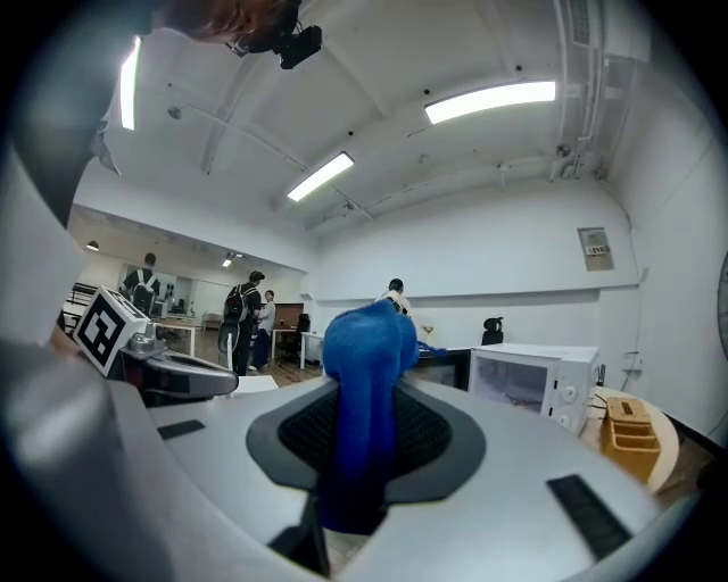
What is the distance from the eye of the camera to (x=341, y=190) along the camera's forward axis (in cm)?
271.7

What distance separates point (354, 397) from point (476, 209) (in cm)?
276.4

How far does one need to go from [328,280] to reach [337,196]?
5.769 feet

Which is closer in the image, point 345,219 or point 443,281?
point 443,281

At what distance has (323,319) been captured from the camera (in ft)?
12.316

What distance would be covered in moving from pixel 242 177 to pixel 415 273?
3479 mm

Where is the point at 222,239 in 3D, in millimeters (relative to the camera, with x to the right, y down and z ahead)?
(-2619, -965, 2477)

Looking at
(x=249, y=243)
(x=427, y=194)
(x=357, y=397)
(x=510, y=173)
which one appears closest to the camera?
(x=357, y=397)

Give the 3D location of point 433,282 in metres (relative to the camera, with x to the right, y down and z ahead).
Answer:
(0.936, -0.142, 2.318)

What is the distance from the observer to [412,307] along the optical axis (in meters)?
2.534

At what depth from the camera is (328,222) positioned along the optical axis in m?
3.532

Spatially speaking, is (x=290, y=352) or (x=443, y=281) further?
(x=290, y=352)

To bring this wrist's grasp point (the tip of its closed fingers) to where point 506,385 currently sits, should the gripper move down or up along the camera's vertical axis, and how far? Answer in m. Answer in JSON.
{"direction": "down", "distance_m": 0.371}

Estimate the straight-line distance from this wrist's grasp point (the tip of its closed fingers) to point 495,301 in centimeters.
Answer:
234.7

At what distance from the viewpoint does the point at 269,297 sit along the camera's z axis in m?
3.252

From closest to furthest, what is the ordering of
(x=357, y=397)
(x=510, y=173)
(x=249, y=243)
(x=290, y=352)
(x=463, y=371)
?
(x=357, y=397) < (x=463, y=371) < (x=510, y=173) < (x=249, y=243) < (x=290, y=352)

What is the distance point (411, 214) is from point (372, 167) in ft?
3.203

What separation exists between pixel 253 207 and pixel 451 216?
11.841ft

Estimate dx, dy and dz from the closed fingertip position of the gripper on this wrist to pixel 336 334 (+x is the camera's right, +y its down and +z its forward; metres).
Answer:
(-0.013, -0.026, 0.000)

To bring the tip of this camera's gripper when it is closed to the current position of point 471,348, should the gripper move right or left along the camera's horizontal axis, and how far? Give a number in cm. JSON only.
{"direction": "right", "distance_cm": 41.8}

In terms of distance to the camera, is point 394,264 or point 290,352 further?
point 290,352

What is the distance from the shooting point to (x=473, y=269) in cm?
199.5

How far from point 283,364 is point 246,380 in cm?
223.5

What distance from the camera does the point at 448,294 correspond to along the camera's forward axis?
2167 millimetres

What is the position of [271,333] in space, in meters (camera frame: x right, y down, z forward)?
(-2.142, 0.917, 3.473)

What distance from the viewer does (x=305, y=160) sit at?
7.089 ft

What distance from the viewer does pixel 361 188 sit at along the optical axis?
2.655m
